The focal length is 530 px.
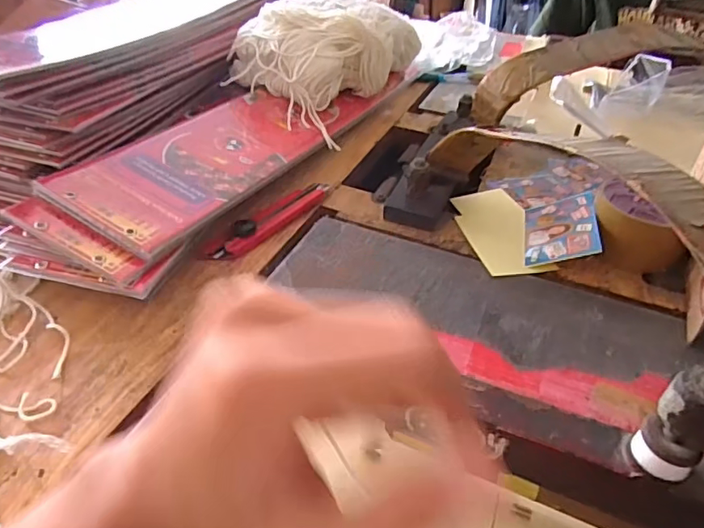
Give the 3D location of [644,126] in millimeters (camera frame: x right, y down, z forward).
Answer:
(377, -178, 683)

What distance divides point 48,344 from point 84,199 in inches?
4.15

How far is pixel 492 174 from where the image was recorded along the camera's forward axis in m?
0.574

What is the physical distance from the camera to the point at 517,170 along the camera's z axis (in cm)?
57.9

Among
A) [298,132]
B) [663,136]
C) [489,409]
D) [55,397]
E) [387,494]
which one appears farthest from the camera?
[663,136]

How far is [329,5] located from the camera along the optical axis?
64.0 cm

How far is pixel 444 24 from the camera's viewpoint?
775 millimetres

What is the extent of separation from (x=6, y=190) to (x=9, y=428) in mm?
233

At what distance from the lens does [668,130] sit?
0.658m

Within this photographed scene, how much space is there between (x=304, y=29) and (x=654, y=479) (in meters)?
0.519

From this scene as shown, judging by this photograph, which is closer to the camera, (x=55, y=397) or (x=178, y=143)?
(x=55, y=397)

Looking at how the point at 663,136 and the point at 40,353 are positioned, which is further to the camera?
the point at 663,136

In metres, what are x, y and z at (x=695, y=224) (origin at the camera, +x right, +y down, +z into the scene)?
(0.181, -0.021, 0.281)

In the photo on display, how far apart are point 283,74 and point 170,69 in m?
0.117

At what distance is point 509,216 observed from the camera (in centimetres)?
50.4

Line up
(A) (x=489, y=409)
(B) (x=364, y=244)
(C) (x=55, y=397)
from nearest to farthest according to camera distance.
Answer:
1. (A) (x=489, y=409)
2. (C) (x=55, y=397)
3. (B) (x=364, y=244)

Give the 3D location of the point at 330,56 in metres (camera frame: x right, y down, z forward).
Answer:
(-0.023, -0.227, 0.570)

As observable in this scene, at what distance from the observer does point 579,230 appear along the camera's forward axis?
45.1 centimetres

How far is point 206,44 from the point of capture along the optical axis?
0.584 metres

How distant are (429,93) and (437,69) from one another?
0.067 m

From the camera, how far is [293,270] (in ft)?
1.405

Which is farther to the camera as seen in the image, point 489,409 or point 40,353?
point 40,353

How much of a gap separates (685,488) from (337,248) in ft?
0.978
